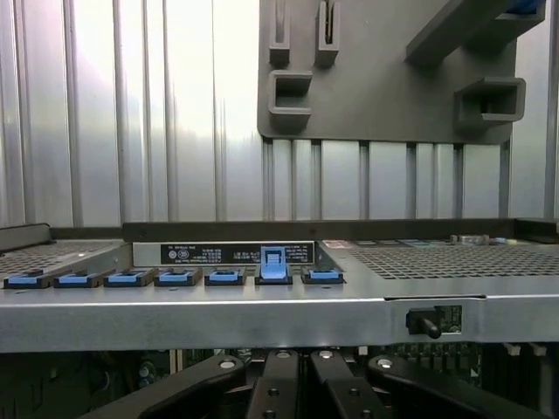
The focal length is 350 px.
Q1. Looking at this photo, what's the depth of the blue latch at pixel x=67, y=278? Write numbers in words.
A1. fourteen centimetres

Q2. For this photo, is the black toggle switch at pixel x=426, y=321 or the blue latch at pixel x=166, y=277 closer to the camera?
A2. the black toggle switch

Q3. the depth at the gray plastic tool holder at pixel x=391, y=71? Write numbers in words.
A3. twenty-eight centimetres

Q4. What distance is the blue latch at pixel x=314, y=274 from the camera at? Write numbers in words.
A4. fourteen centimetres

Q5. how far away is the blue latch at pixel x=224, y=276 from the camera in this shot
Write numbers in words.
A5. fourteen centimetres

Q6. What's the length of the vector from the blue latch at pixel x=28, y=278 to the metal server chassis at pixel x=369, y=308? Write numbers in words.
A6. fourteen centimetres

